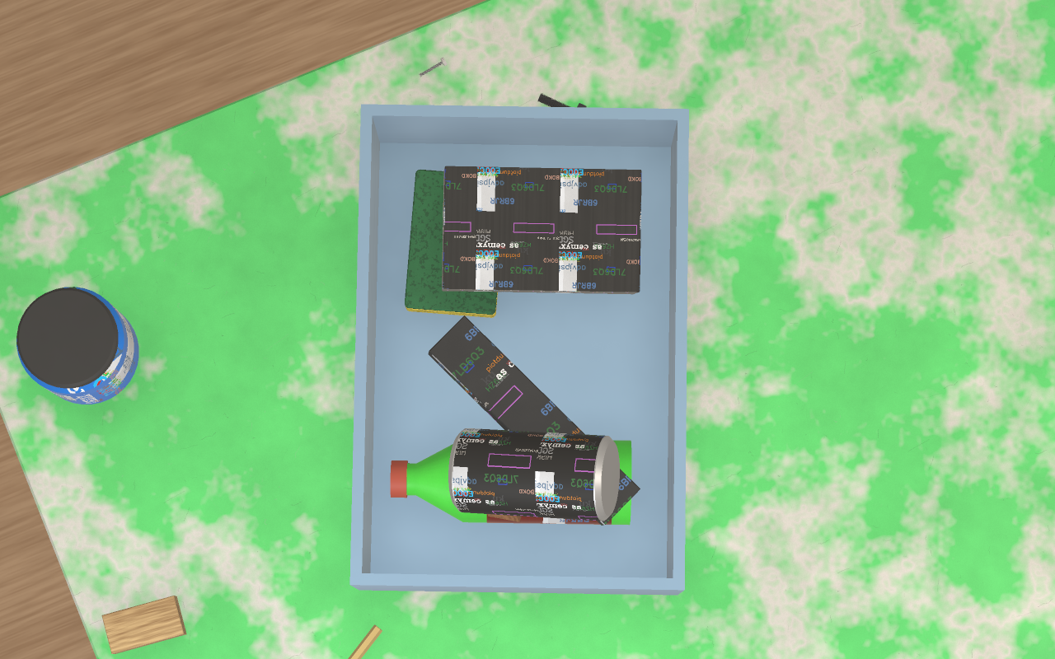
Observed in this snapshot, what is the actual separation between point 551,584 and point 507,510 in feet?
0.225

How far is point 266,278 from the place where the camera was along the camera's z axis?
8.037 ft

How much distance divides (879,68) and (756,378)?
0.281 m

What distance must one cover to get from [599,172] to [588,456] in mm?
247

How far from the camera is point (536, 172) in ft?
7.751

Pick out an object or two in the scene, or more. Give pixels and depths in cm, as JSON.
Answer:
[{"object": "block", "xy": [143, 624], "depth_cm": 239.3}, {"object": "box", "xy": [541, 230], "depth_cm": 236.2}]

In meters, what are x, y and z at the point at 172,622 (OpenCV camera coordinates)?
(-0.287, 0.237, 2.393)

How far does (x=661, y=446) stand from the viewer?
7.968 ft

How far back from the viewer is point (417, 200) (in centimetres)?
242.7

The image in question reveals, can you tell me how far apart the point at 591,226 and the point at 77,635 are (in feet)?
3.503

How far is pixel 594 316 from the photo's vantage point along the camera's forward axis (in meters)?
2.442

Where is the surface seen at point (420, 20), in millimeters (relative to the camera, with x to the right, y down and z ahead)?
(-118, -342, 3271)

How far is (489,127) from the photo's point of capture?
238.5 centimetres

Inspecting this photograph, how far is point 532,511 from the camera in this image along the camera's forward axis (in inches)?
89.79

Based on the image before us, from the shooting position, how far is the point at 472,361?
2317 millimetres
